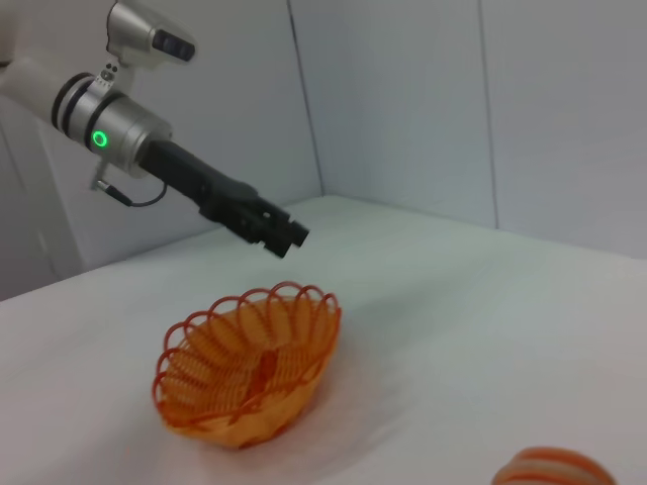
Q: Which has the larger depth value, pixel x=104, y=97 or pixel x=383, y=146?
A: Pixel x=383, y=146.
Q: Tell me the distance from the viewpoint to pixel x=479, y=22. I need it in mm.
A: ~595 mm.
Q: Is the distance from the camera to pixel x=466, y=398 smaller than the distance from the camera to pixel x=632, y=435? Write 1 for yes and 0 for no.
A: 0
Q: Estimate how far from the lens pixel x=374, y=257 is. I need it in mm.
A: ~678 mm.
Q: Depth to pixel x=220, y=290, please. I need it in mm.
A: ~675 mm.
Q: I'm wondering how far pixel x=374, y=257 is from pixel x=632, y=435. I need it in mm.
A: ~373 mm.
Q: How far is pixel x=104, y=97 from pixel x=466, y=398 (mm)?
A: ~322 mm.
